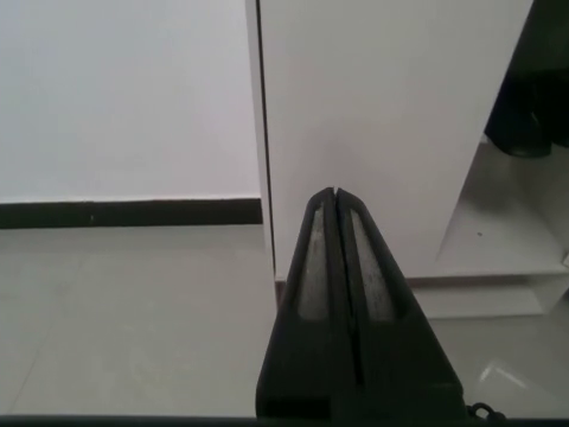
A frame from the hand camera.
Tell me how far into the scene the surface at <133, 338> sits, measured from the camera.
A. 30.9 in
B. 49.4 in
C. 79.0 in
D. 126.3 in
A
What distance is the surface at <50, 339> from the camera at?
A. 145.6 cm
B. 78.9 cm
B
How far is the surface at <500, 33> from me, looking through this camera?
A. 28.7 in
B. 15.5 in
B
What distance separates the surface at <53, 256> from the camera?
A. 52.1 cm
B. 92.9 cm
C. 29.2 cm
B
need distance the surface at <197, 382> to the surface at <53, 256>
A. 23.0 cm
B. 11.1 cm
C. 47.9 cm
C
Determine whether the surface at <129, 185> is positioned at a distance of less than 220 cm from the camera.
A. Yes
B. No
A
